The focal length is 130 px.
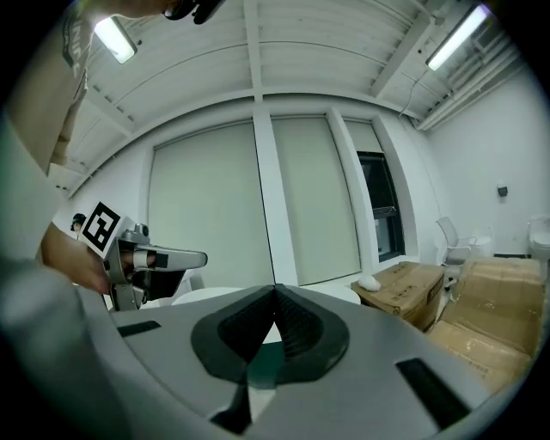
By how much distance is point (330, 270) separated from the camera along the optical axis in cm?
129.8

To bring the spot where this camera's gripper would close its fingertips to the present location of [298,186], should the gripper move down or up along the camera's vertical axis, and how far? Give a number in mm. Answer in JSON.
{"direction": "up", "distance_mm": 412}

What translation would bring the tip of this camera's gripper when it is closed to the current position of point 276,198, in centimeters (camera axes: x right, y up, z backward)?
(0.8, 24.9, -109.7)

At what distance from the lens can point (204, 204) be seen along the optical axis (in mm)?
1325

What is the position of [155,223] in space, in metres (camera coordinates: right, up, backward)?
(-1.506, -0.051, -1.282)

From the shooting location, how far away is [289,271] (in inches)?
44.99

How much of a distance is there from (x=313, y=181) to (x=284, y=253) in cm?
83.4

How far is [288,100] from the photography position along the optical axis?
1290mm

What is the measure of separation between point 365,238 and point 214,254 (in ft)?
5.28

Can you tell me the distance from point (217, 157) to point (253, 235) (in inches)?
40.26

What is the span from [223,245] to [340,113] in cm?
231.2

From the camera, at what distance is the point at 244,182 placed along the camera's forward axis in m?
1.36

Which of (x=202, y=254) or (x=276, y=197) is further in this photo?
(x=276, y=197)

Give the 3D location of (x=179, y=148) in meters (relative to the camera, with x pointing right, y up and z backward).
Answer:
(-1.319, 0.975, -1.389)

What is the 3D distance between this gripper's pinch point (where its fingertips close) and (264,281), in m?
1.31

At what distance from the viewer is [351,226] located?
4.412 feet

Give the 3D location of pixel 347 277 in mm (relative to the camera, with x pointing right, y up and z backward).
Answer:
(789, -635, -1262)

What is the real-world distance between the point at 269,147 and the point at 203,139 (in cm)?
94.1

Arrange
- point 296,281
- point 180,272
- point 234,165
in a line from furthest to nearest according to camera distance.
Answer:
point 234,165 → point 296,281 → point 180,272

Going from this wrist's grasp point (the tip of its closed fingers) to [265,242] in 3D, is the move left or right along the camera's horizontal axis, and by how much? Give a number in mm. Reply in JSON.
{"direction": "left", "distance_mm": 106}

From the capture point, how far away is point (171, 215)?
4.267 ft

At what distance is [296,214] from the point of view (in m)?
1.35

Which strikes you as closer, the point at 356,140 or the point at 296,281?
the point at 296,281

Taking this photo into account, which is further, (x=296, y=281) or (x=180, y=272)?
(x=296, y=281)

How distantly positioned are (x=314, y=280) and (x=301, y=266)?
8.74 inches

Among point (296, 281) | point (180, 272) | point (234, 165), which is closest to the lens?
point (180, 272)

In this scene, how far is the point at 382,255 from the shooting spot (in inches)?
56.77
